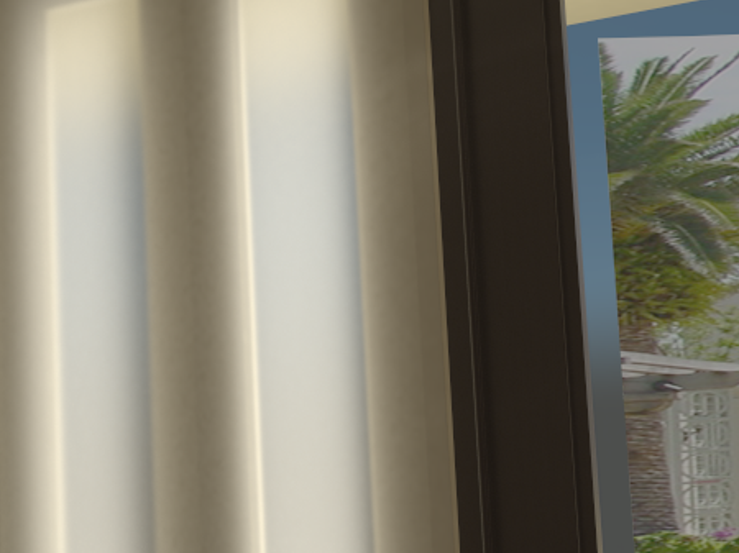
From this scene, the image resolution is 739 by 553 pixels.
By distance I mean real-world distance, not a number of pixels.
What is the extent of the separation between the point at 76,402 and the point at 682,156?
1423 mm

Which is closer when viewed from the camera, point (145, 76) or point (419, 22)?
point (419, 22)

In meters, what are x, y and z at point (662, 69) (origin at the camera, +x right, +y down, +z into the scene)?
(0.53, -0.38, 2.61)

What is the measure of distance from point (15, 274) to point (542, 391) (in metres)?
1.29

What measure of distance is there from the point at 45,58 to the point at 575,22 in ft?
4.13

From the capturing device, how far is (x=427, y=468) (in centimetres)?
274

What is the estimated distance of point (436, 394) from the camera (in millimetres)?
2742

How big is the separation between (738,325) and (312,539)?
935 mm

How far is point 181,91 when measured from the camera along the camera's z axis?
311 cm

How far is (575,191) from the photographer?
106 inches

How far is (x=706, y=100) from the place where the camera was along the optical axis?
8.42 feet

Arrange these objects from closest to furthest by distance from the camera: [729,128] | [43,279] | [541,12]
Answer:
[729,128] < [541,12] < [43,279]

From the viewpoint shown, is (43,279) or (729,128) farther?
(43,279)

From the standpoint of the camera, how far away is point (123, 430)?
313 cm

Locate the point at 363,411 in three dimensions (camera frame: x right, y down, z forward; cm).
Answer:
(-1, 26, 282)

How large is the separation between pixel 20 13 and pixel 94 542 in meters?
1.19

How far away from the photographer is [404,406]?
278 cm

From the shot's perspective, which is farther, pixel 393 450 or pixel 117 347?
pixel 117 347

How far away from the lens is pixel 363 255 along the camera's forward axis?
2.85 m

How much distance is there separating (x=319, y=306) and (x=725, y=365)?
0.82 m

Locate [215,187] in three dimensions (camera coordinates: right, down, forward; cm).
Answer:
(-31, -18, 305)

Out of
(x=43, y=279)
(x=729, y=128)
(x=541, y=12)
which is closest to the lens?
(x=729, y=128)

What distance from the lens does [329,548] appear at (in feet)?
9.34
